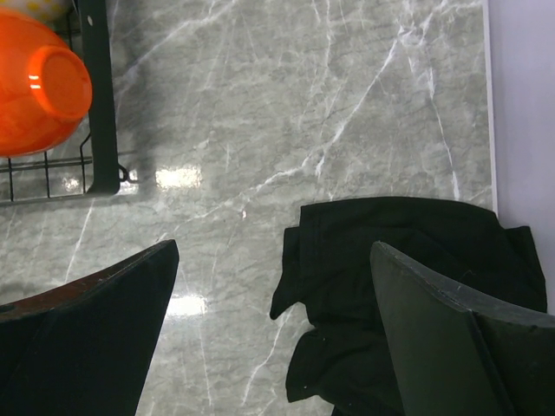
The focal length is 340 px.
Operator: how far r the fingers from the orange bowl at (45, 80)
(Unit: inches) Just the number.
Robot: 8.3
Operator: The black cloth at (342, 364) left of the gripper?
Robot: no
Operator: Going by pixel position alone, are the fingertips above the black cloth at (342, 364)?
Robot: yes
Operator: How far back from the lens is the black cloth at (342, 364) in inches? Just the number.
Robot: 13.3
